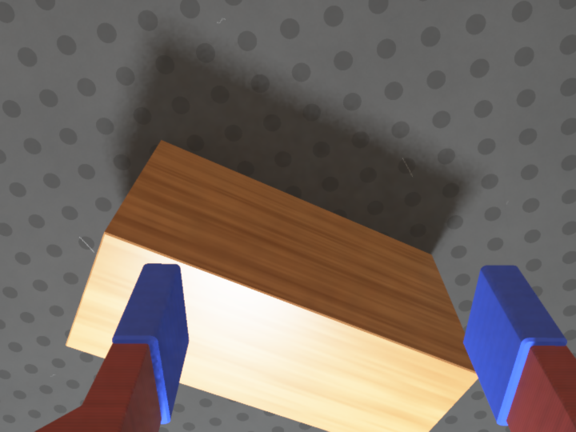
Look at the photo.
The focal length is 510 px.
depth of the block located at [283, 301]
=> 17.3 cm
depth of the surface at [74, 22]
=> 20.5 cm
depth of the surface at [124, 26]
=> 20.6 cm
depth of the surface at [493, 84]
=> 21.6 cm
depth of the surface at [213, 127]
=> 22.7 cm
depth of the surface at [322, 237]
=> 22.2 cm
